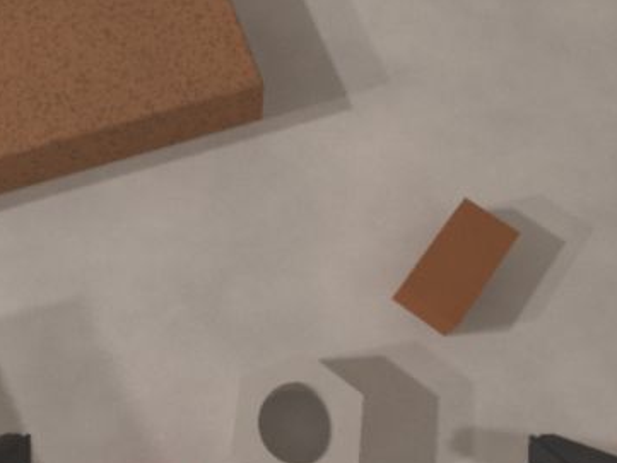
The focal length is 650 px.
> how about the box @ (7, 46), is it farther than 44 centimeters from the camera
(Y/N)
N
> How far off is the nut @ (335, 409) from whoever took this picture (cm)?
20.6
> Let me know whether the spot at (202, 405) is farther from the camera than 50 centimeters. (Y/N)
N
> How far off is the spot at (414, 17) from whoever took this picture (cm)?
28.6
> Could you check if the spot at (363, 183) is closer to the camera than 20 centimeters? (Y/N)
N
